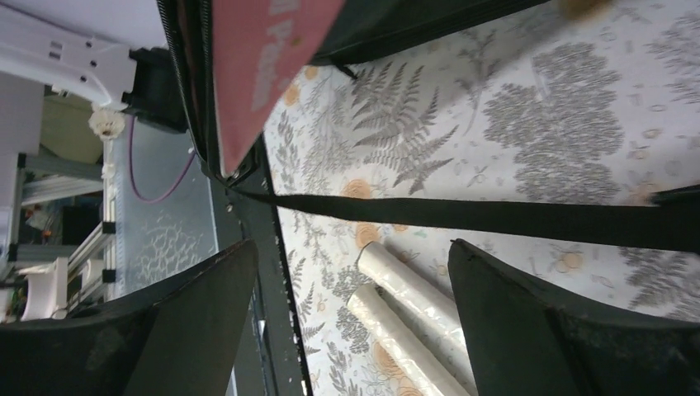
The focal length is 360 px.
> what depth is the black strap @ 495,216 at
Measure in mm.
270 mm.
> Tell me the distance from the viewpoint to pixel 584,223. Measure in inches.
9.2 in.
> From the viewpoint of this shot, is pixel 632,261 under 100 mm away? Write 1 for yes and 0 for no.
0
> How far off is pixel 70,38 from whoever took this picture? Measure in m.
0.345 m.
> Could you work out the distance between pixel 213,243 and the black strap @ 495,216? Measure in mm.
393 mm.
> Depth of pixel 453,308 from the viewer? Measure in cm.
27.7 cm.
